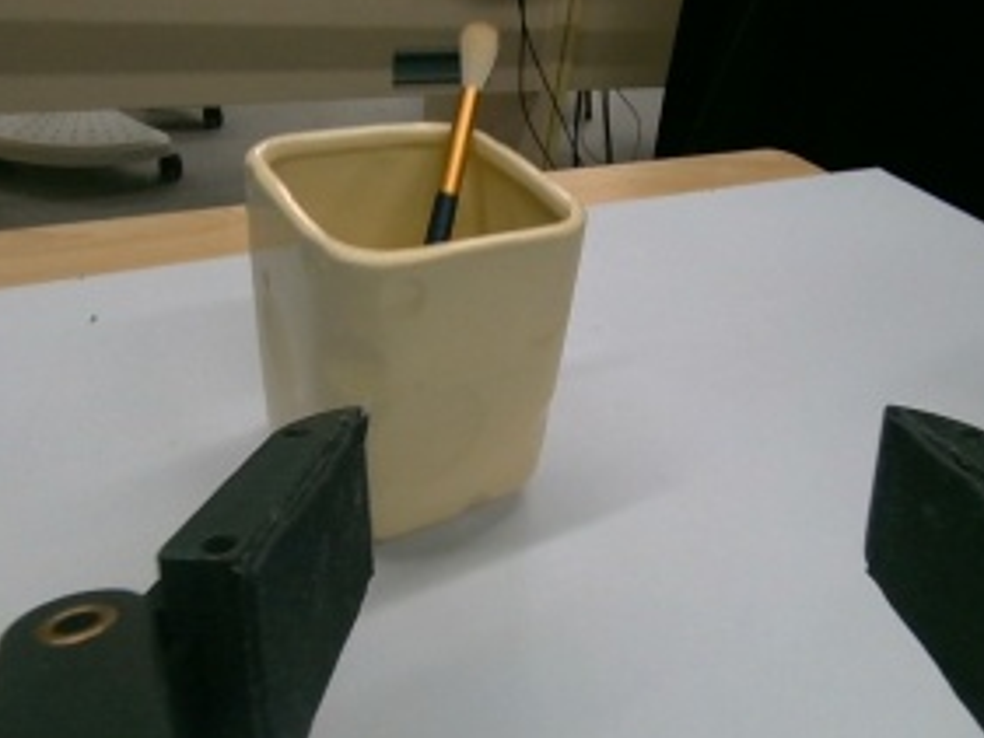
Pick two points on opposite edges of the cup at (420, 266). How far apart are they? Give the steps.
Real span: about 13.0 cm
Opposite edges: (408, 122), (442, 519)
Apparent span = sqrt((442 - 408)^2 + (519 - 122)^2) = 398 px
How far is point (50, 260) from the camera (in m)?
0.382
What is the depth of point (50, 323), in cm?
31.7
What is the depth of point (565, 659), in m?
0.229
